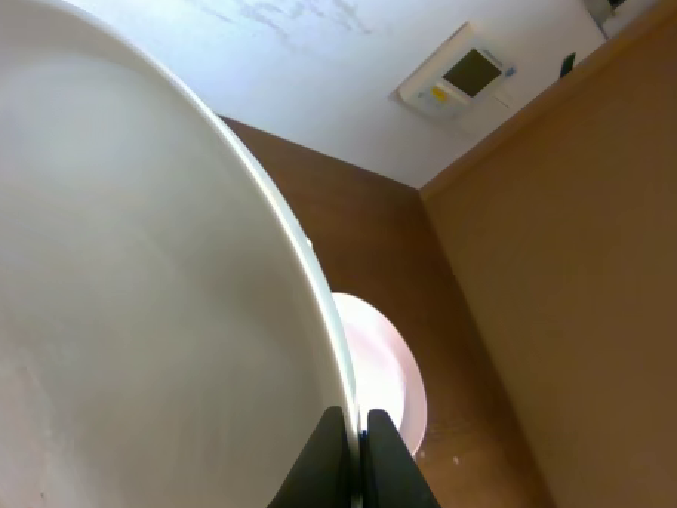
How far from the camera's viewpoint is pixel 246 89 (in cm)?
57.2

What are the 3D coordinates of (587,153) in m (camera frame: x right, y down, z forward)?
(0.372, -0.150, 0.703)

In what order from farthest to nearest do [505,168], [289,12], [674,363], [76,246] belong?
[505,168]
[674,363]
[289,12]
[76,246]

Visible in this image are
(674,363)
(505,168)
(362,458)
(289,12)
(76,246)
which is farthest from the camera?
(505,168)

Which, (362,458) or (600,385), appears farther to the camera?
(600,385)

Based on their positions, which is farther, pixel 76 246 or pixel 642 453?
pixel 642 453

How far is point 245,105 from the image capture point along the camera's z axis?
595 mm

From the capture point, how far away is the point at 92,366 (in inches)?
4.82

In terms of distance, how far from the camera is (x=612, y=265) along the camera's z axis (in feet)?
2.154

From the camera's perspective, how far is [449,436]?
0.566 metres

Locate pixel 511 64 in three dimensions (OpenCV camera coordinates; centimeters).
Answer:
(24.4, -26.6, 66.6)

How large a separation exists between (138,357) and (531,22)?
26.21 inches

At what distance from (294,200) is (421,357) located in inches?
10.13

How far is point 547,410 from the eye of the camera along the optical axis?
2.246 ft

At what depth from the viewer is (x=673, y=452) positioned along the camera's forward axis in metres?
0.577

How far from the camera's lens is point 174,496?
12.3 cm

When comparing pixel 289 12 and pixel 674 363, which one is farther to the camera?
pixel 674 363

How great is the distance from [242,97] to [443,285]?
16.18 inches

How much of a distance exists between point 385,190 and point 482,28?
28.8cm

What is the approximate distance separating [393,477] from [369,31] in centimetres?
56.6

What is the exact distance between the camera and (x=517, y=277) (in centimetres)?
74.5

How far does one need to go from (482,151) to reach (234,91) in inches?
17.55

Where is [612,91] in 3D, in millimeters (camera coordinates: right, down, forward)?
(404, -240, 692)
